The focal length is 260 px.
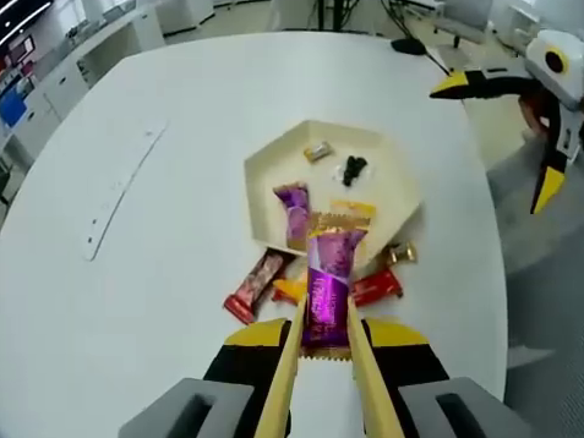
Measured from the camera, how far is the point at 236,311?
0.845 feet

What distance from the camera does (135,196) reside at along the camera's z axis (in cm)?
36.4

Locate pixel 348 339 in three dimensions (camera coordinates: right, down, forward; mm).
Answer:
(27, 62, 120)

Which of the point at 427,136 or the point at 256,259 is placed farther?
the point at 427,136

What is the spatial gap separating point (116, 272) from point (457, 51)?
3.174 m

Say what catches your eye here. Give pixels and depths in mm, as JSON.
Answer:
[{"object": "purple snack packet", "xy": [329, 288], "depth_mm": 133}, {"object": "hexagonal cream container", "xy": [388, 184], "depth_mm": 315}, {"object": "red bar", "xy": [255, 286], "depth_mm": 264}]

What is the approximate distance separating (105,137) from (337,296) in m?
0.619

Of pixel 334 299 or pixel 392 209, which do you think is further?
pixel 392 209

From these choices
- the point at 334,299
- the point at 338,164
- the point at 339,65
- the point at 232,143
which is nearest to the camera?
the point at 334,299

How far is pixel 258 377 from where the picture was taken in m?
0.070

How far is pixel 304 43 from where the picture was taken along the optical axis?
572 millimetres

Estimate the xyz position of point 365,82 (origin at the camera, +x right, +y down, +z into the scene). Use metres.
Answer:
(0.141, -0.273, 0.450)

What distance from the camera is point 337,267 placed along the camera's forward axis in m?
0.139

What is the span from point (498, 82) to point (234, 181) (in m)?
0.359

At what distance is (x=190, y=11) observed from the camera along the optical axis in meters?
2.760

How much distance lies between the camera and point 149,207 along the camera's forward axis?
0.350m

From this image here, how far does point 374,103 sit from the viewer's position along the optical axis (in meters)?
0.412

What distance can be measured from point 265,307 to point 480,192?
329mm
